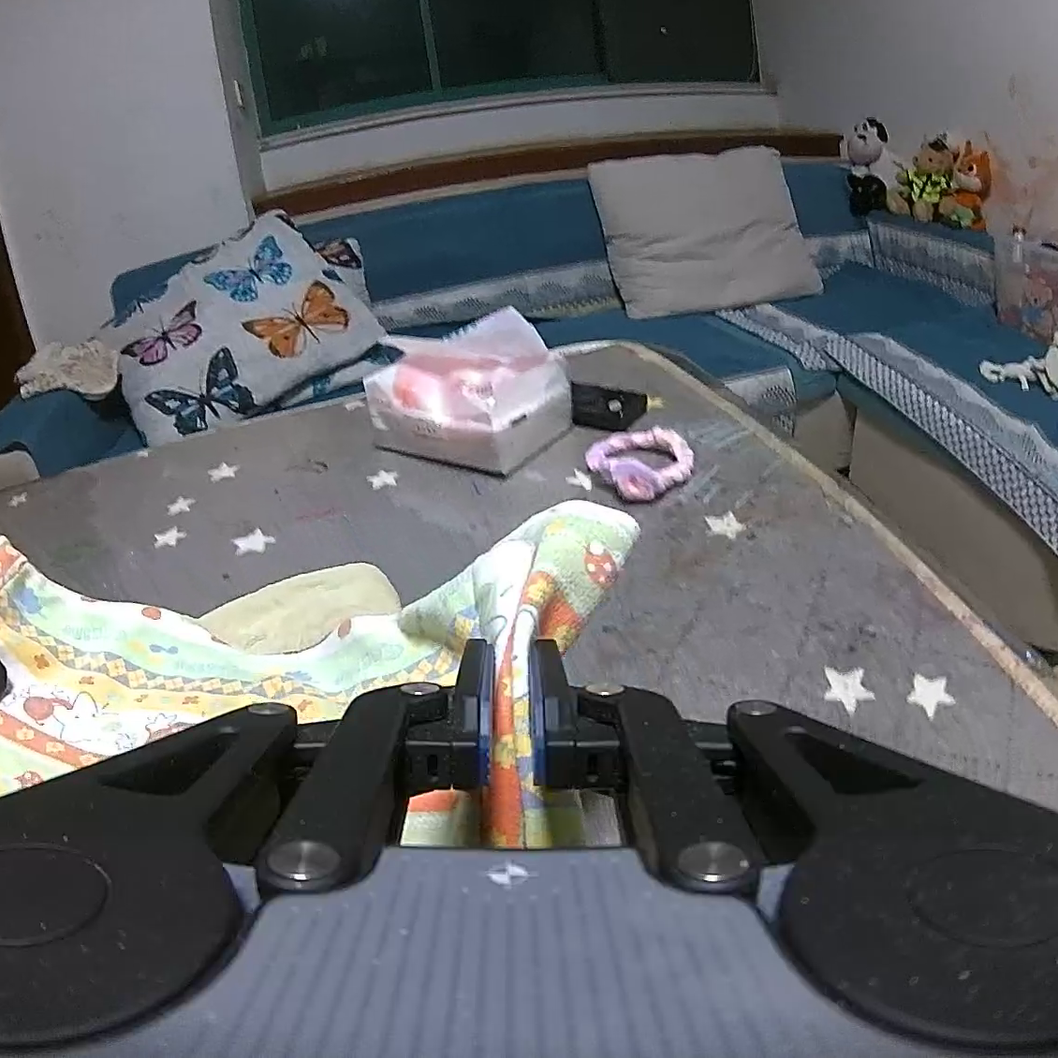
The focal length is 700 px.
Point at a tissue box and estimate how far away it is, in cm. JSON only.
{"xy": [484, 396], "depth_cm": 43.2}
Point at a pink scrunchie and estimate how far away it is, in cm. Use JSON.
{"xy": [635, 480], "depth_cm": 39.1}
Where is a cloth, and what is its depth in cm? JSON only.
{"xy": [63, 366], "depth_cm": 138.2}
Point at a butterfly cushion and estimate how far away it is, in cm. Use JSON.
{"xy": [250, 320], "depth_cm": 148.3}
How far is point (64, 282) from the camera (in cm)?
171.4
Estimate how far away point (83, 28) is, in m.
1.38
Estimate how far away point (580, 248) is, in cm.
185.3
